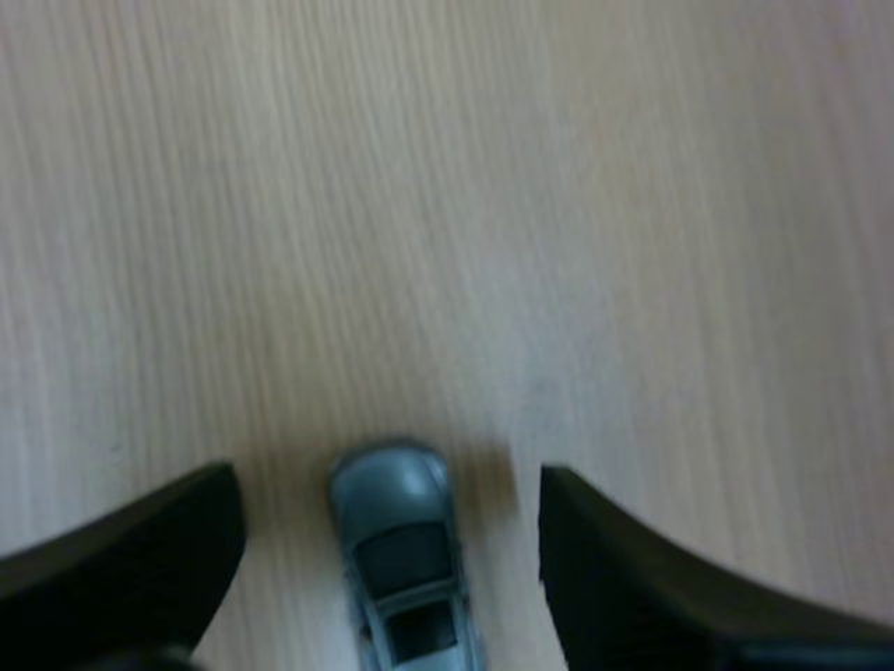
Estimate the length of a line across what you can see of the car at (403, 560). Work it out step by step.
Actual size ≈ 2.3 cm
Edge pixels: (346, 572), (459, 550)
Size in pixels = √((459 - 346)² + (572 - 550)²) = 115 px
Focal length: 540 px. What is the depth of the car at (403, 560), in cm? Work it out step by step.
Depth = focal length · actual size / size in pixels = 540 · 2.3 / 115 = 10.8 cm
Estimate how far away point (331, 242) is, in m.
0.127
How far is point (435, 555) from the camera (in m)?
0.108
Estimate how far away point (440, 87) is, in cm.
13.4
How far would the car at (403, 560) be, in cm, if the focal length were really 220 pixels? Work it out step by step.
Depth = focal length · actual size / size in pixels = 220 · 2.3 / 115 = 4.4 cm
